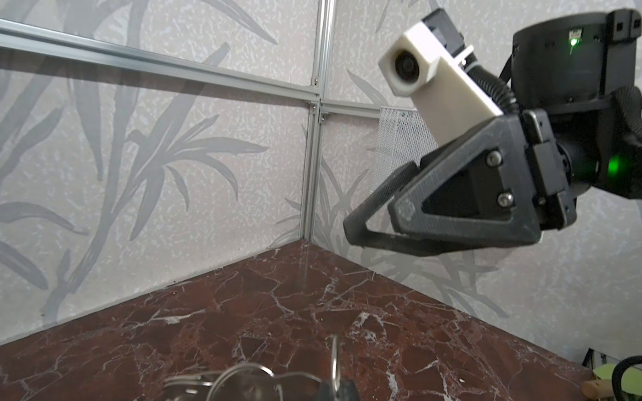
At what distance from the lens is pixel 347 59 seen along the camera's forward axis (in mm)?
830

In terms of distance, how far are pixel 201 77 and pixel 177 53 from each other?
0.180 feet

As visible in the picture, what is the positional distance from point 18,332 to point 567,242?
0.955m

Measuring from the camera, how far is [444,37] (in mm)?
200

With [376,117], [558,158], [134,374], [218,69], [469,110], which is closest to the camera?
[558,158]

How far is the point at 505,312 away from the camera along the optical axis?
2.123ft

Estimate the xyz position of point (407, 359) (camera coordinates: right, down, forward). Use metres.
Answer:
(0.145, 0.248, 0.492)

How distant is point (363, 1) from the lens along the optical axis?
2.565ft

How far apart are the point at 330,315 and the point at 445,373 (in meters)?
0.220

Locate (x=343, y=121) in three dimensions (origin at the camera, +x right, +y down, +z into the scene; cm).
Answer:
(6.4, -19.8, 86.1)

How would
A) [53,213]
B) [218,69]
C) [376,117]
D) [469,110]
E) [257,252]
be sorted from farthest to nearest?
[257,252], [376,117], [218,69], [53,213], [469,110]

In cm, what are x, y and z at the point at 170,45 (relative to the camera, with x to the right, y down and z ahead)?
(-26.6, -25.5, 58.7)

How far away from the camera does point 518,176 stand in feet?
0.520

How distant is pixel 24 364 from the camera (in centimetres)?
42.1

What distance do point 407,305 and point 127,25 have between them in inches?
27.23

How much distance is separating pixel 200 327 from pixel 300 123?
554 millimetres

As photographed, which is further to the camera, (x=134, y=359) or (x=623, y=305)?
(x=623, y=305)

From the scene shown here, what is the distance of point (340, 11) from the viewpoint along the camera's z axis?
826mm

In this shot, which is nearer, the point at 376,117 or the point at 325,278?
the point at 325,278

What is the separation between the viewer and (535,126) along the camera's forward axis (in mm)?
166

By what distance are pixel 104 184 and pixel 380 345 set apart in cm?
53.7

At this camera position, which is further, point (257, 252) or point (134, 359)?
point (257, 252)

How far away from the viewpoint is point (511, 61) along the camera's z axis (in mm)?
236
